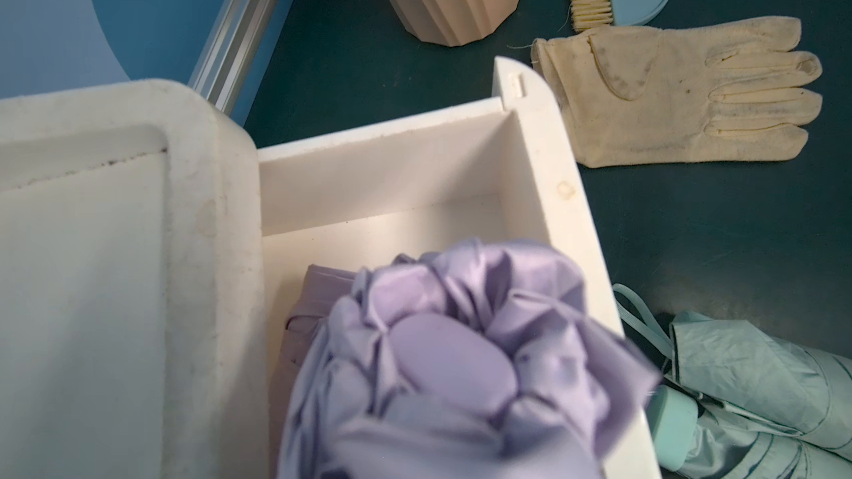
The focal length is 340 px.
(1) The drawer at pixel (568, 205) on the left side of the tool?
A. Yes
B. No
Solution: B
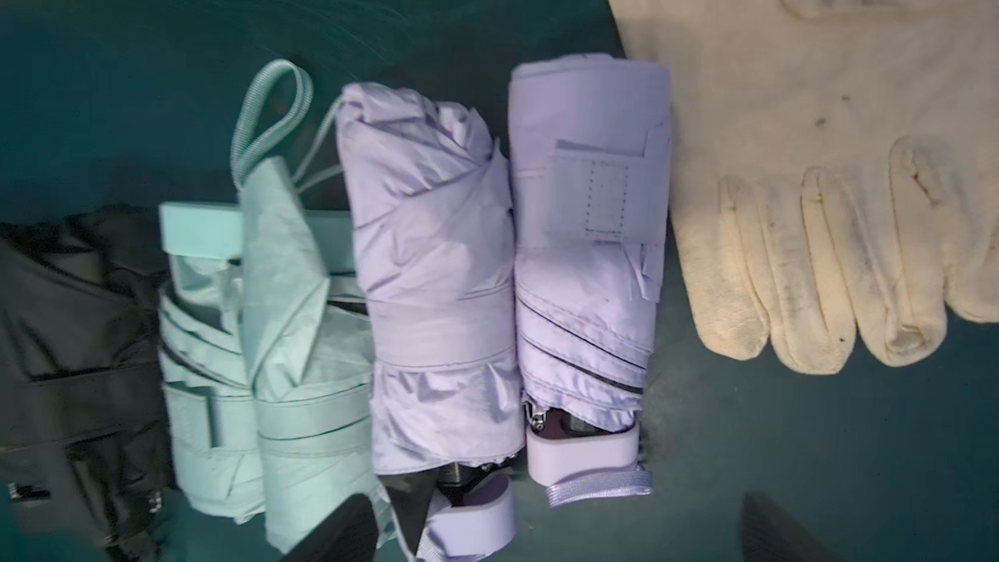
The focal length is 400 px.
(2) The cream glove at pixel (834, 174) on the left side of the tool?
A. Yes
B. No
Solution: B
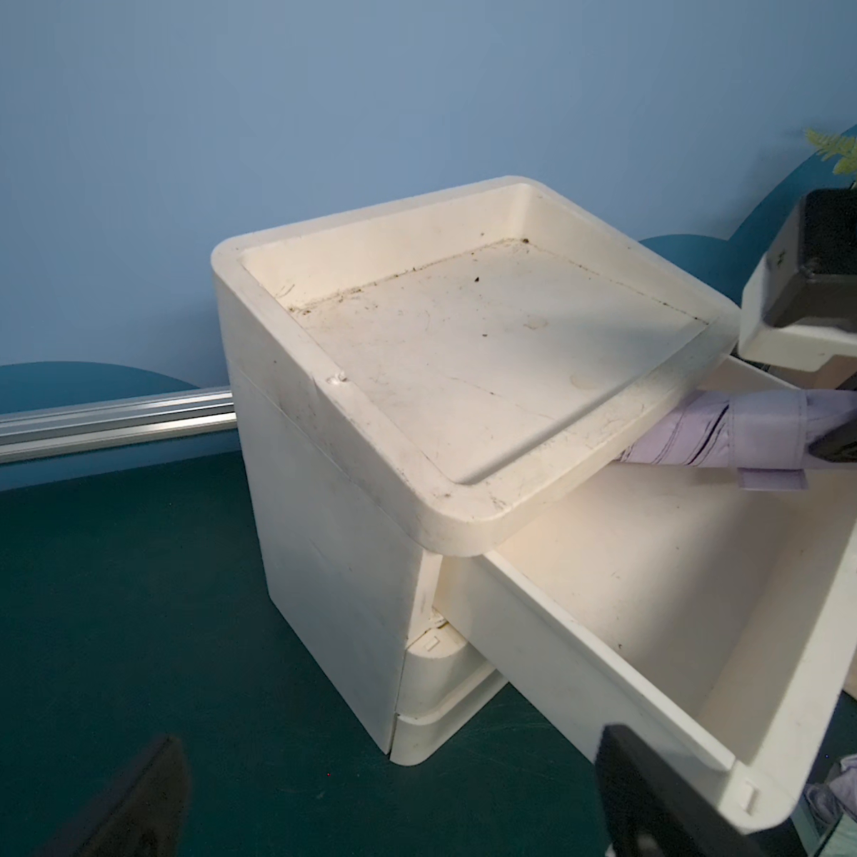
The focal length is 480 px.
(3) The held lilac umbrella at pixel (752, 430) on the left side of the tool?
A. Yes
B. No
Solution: B
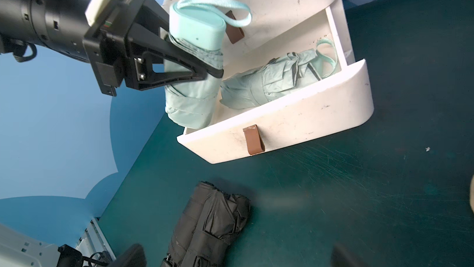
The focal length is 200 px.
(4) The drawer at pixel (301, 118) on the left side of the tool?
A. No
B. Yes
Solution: A
